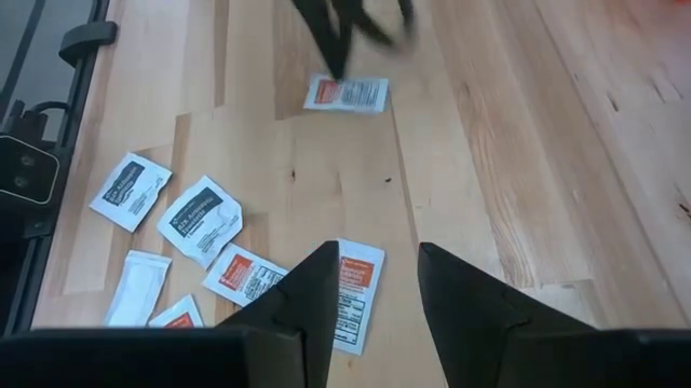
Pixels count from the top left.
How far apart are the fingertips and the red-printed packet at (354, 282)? approx. 10.8 cm
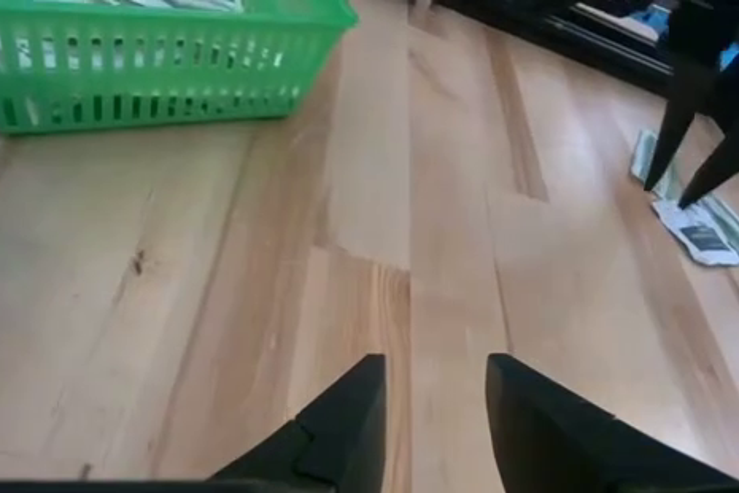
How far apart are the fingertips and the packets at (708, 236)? approx. 31.1 cm
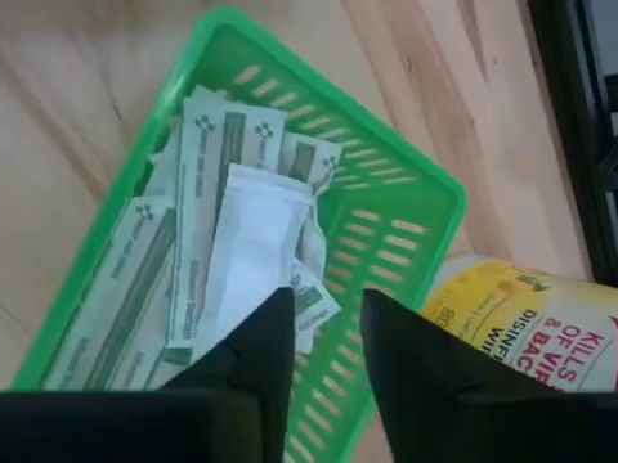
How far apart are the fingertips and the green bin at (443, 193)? approx. 7.1 cm
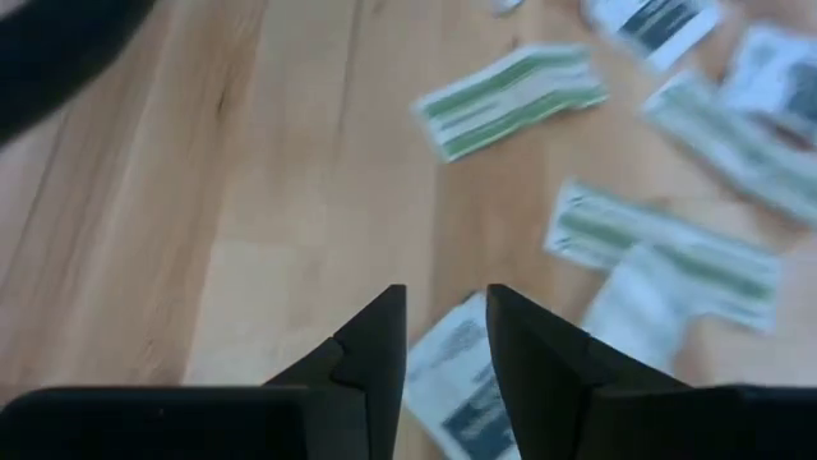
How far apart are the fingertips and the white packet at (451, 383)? approx. 5.0 cm
